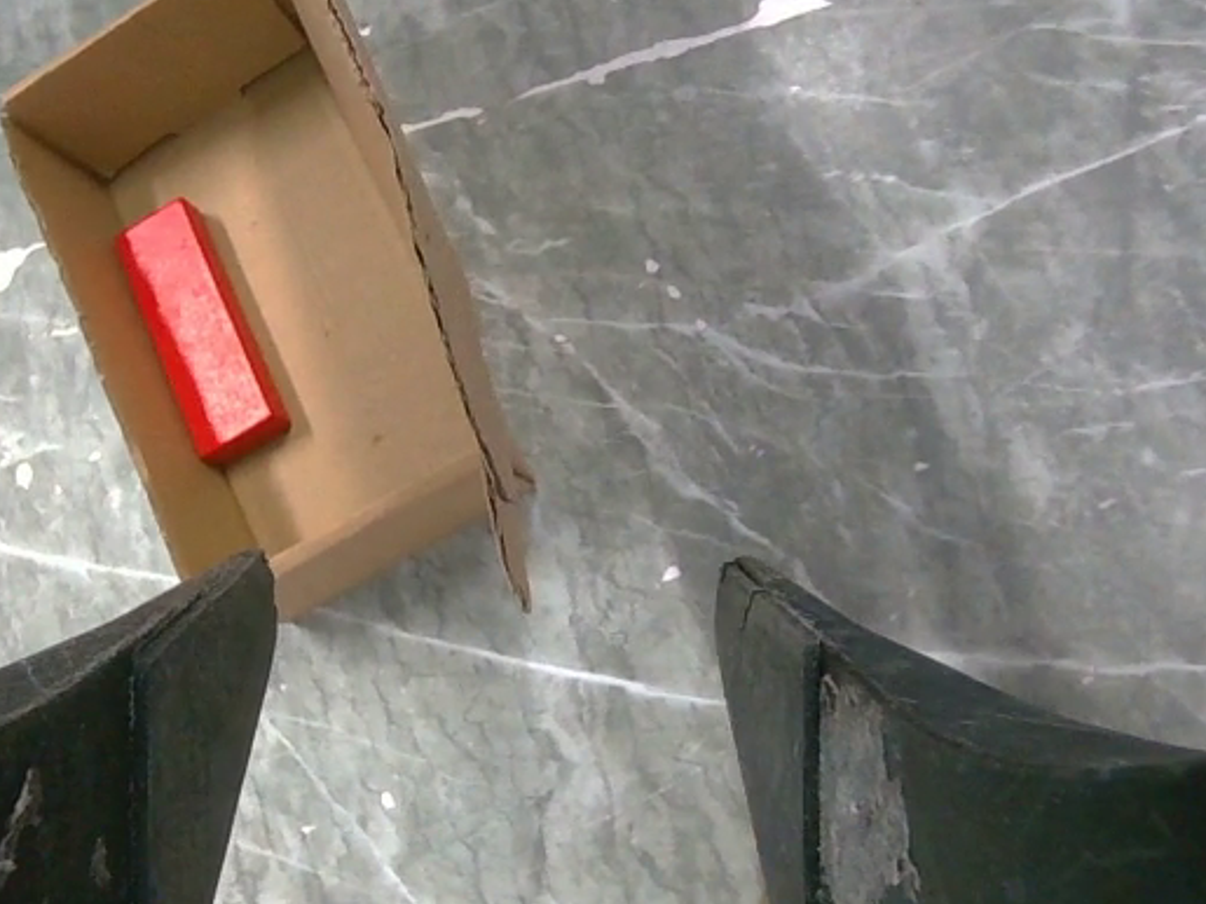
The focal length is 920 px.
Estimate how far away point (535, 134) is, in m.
0.298
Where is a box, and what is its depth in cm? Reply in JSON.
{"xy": [326, 258], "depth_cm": 30.5}
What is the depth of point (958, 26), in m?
0.273
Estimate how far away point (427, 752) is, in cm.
27.4
